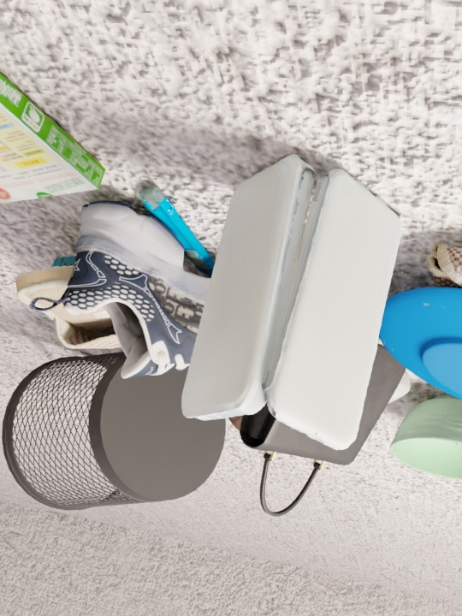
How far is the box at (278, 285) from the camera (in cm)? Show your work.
Edge pixels: (341, 169), (281, 423)
True size: about 20.1 cm
Size in the image = sqrt((341 - 281)^2 + (423 - 169)^2) = 261 px
Focal length: about 790 px
Depth = focal length * true size / size in the image = 790 * 20.1 / 261 = 60.8 cm
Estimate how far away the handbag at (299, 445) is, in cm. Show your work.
Edge pixels: (246, 445), (403, 367)
True size: about 17.6 cm
Size in the image = sqrt((403 - 246)^2 + (445 - 367)^2) = 175 px
Depth = focal length * true size / size in the image = 790 * 17.6 / 175 = 79.5 cm
